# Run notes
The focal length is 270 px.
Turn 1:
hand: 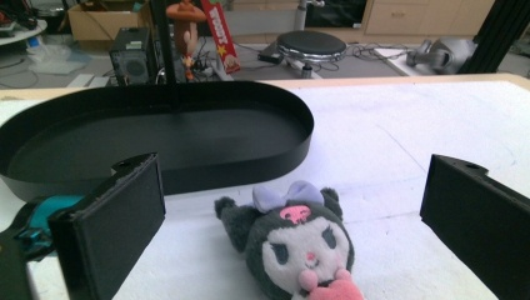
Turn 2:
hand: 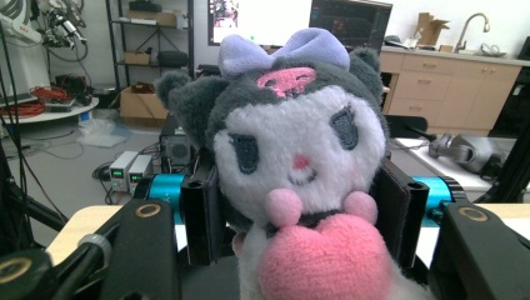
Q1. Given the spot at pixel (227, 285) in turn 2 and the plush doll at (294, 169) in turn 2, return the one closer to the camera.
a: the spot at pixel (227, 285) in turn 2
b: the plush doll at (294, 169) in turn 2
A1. b

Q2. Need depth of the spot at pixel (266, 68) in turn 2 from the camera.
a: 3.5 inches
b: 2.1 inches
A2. a

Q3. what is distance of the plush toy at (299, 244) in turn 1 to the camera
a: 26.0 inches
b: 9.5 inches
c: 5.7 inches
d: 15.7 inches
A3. c

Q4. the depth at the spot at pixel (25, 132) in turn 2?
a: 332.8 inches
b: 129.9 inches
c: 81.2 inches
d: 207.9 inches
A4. c

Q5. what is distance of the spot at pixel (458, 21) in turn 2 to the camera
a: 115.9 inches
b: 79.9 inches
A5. a

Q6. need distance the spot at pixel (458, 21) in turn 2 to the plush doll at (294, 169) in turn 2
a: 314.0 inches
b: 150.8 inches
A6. b

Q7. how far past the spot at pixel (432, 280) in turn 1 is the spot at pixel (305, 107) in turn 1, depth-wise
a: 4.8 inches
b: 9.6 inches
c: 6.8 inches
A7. a

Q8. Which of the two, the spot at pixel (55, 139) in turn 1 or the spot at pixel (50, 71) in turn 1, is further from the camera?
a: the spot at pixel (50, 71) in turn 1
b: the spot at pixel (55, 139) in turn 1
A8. a

